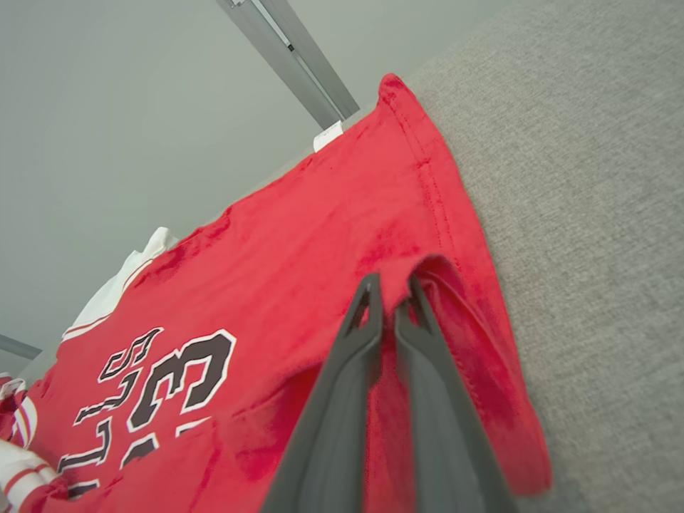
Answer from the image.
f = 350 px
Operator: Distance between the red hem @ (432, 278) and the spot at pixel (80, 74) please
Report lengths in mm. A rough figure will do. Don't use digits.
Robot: Six hundred forty-one millimetres.
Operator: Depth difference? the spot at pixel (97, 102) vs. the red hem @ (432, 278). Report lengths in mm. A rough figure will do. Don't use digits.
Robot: Four hundred forty-seven millimetres.
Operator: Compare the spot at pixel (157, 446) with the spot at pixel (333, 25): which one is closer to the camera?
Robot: The spot at pixel (157, 446).
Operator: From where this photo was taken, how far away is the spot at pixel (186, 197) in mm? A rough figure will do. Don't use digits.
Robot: Six hundred eighty-two millimetres.
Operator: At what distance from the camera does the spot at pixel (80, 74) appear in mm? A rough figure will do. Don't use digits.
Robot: Five hundred twenty-nine millimetres.
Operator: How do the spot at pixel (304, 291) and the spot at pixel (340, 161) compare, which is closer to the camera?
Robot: The spot at pixel (304, 291).
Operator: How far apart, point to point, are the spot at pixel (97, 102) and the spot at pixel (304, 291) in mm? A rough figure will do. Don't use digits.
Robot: Five hundred seventy-five millimetres.
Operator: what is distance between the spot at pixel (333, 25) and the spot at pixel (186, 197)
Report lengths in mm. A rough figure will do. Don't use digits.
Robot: Three hundred ninety-seven millimetres.
